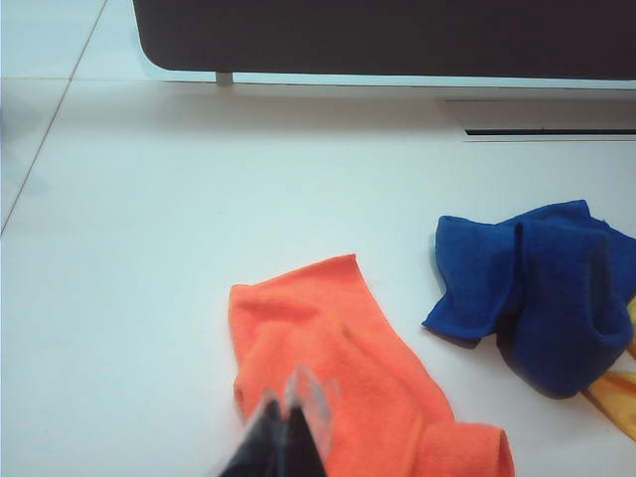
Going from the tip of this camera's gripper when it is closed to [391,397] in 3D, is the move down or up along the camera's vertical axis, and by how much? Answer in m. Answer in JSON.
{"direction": "down", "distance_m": 0.063}

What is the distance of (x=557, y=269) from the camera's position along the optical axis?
308 mm

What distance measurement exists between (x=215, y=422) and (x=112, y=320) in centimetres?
12.2

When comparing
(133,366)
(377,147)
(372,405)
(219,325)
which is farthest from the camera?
(377,147)

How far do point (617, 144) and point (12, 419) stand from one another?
744mm

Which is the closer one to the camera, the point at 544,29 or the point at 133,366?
the point at 133,366

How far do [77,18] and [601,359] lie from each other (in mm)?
883

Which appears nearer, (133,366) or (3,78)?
(133,366)

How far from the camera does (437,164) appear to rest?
1.826 ft

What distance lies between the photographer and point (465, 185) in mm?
532

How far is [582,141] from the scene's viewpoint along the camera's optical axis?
0.631 meters

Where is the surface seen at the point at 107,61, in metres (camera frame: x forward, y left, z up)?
(0.665, 0.320, 0.262)

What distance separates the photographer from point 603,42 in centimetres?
68.3

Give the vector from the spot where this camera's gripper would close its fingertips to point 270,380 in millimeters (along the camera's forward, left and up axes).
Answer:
(212, 29, -58)

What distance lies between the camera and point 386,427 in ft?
0.910

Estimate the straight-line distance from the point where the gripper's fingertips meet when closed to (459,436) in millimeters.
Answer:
199

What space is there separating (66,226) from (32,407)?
181mm

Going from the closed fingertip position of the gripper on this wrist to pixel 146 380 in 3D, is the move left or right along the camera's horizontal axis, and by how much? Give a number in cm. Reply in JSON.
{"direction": "left", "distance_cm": 12.0}

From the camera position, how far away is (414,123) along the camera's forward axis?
621 mm

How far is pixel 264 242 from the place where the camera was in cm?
43.5

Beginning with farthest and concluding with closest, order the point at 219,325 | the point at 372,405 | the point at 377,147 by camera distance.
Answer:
the point at 377,147
the point at 219,325
the point at 372,405

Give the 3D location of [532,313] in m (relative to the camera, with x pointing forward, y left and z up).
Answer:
(0.331, -0.150, -0.054)

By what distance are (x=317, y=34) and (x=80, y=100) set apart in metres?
0.319

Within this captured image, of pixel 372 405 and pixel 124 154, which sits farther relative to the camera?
pixel 124 154

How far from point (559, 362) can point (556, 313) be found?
39 mm

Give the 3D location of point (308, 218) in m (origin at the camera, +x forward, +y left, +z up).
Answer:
(0.466, 0.018, 0.022)

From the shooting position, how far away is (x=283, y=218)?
0.462 meters
